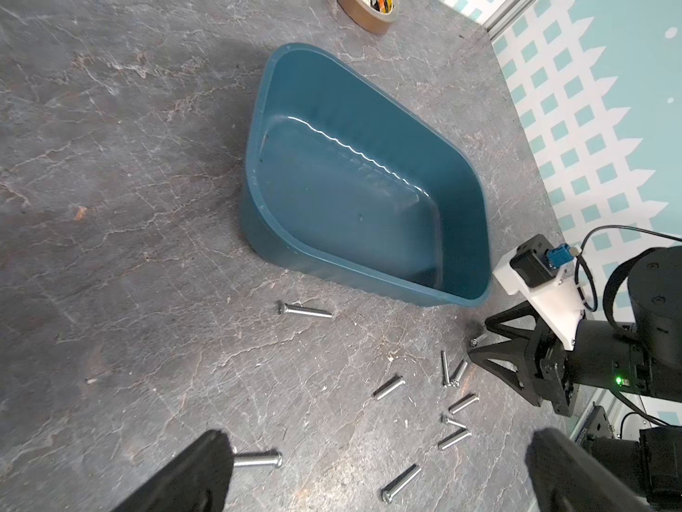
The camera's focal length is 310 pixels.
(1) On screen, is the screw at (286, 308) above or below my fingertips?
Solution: Above
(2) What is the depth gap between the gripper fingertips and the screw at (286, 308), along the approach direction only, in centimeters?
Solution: 13.4 centimeters
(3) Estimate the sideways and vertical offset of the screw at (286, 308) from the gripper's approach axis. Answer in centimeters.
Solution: Left: 6.6 centimeters, then down: 4.0 centimeters
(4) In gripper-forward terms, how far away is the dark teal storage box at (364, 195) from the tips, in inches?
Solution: 9.9 inches
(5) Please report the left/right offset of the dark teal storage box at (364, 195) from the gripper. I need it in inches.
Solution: Left: 0.4 inches
